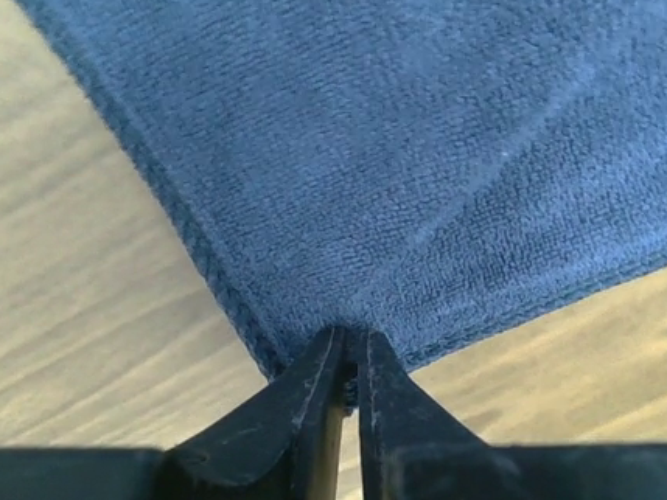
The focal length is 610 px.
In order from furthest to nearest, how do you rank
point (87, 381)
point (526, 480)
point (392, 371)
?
point (87, 381), point (392, 371), point (526, 480)

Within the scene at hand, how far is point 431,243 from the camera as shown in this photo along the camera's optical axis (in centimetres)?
13.7

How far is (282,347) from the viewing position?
0.501 feet

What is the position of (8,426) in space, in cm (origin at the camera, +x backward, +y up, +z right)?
(-16.9, -4.8, -8.8)

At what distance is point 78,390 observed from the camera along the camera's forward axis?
0.528 feet

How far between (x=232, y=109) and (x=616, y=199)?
8.4 centimetres

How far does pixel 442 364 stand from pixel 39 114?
0.349 feet

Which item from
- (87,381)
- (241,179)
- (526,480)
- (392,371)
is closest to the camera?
(526,480)

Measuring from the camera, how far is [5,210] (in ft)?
0.430

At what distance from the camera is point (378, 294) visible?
0.473 ft

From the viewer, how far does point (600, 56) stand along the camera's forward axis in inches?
4.53

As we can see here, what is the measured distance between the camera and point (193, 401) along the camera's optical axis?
0.163 metres

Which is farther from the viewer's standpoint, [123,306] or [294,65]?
[123,306]

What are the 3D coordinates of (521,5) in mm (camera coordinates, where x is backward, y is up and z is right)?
(-110, 45, 34)

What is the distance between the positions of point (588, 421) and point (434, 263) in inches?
2.89

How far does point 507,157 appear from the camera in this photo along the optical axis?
4.97 inches

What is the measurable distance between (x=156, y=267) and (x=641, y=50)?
0.110 metres

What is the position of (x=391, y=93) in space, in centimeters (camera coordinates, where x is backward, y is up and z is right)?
(-12.0, 3.1, 1.1)

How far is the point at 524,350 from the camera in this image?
0.152 meters

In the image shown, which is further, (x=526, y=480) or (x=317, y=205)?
(x=317, y=205)

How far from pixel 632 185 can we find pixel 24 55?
0.402 ft

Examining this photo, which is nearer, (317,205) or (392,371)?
(392,371)
